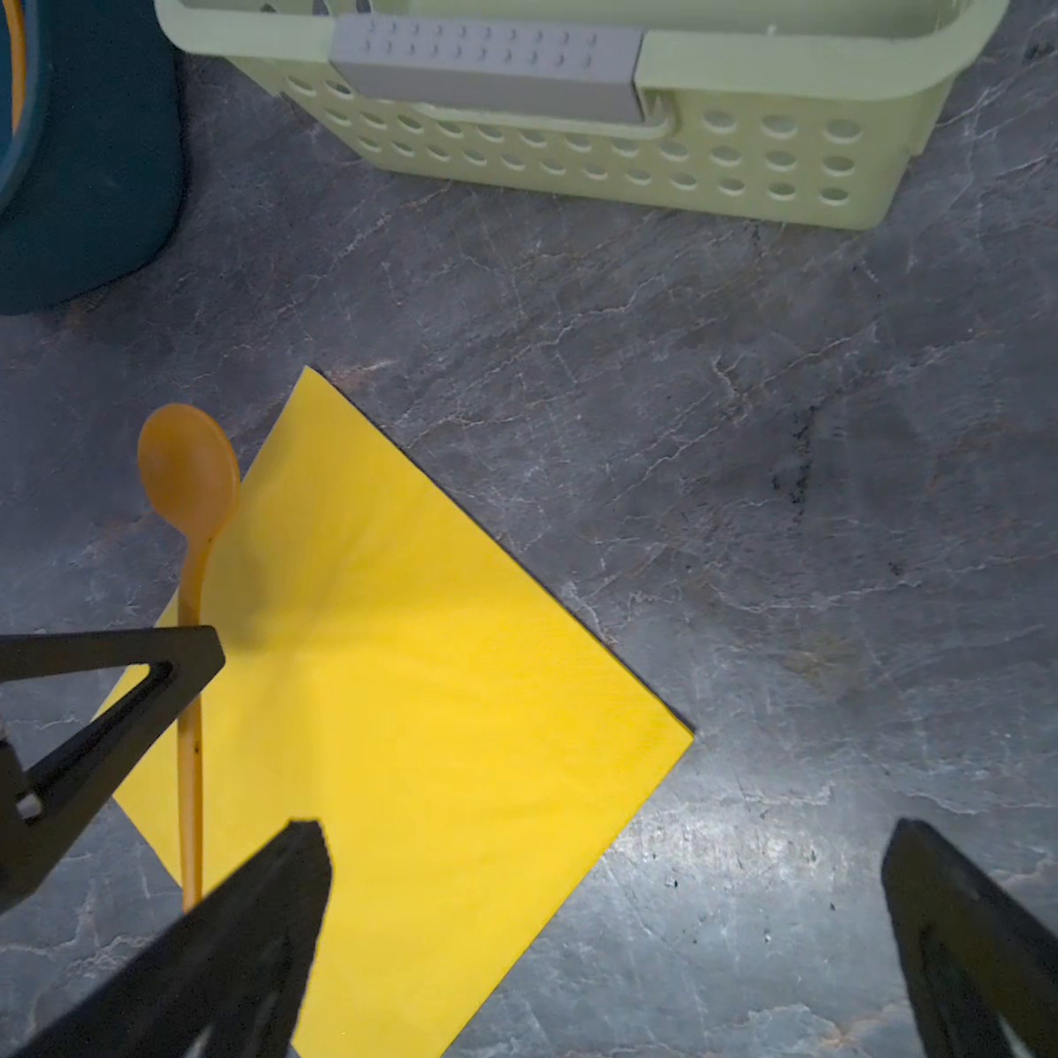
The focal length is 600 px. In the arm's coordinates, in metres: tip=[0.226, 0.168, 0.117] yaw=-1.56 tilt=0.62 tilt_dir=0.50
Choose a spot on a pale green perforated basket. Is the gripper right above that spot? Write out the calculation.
Pale green perforated basket: at (793, 94)
Spot straight below the gripper: (700, 700)
Offset right in the picture ~ 0.031 m
Offset up in the picture ~ 0.126 m
Picture right, in the arm's axes = (cos(yaw), sin(yaw)) = (cos(-1.56), sin(-1.56)) = (0.011, -1.000)
Picture up, in the arm's axes = (-sin(yaw), cos(yaw)) = (1.000, 0.011)
Move = offset right * picture right + offset up * picture up = 0.031 * (0.011, -1.000) + 0.126 * (1.000, 0.011) = (0.126, -0.030) m
Target = tip + move = (0.226, 0.168) + (0.126, -0.030) = (0.352, 0.138) m
Length of the move = sqrt(0.126**2 + (-0.030)**2) = 0.130 m
Lined up (within 0.02 m)? 0.130 >= 0.02, so no
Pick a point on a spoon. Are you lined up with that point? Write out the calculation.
Spoon: at (190, 471)
Spot straight below the gripper: (700, 700)
Offset right in the picture ~ -0.184 m
Offset up in the picture ~ 0.074 m
Picture right, in the arm's axes = (cos(yaw), sin(yaw)) = (cos(-1.56), sin(-1.56)) = (0.011, -1.000)
Picture up, in the arm's axes = (-sin(yaw), cos(yaw)) = (1.000, 0.011)
Move = offset right * picture right + offset up * picture up = -0.184 * (0.011, -1.000) + 0.074 * (1.000, 0.011) = (0.072, 0.185) m
Target = tip + move = (0.226, 0.168) + (0.072, 0.185) = (0.298, 0.353) m
Length of the move = sqrt(0.072**2 + 0.185**2) = 0.199 m
Lined up (within 0.02 m)? 0.199 >= 0.02, so no
